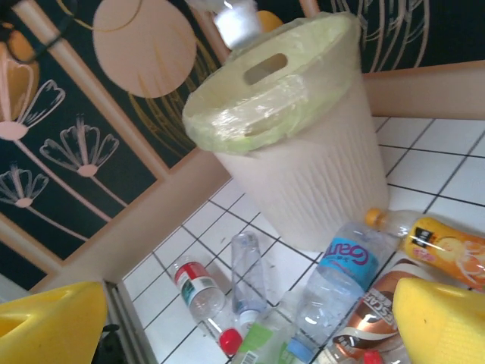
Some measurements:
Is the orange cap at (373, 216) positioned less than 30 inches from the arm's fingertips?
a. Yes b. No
a
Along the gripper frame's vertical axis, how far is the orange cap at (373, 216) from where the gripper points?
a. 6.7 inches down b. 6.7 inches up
a
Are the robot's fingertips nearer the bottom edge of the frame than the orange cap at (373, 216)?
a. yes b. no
a
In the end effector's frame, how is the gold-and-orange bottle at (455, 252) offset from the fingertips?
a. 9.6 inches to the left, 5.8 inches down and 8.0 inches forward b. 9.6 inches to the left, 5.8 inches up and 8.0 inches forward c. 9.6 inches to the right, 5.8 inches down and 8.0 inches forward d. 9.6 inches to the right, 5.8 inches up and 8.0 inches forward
c
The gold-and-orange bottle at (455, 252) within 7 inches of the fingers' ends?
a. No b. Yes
a
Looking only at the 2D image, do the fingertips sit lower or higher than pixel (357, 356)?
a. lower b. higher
b
